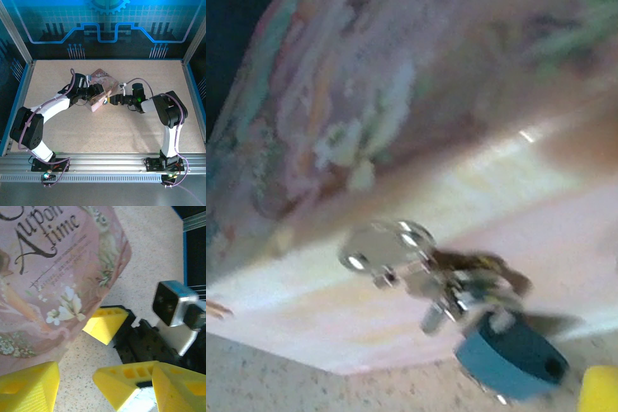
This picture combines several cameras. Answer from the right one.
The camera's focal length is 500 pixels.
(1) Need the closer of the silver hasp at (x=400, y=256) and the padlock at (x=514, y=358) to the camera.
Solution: silver hasp
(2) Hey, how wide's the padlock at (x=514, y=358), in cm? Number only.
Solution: 2.6
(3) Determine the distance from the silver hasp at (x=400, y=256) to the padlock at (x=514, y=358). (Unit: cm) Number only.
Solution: 4.7
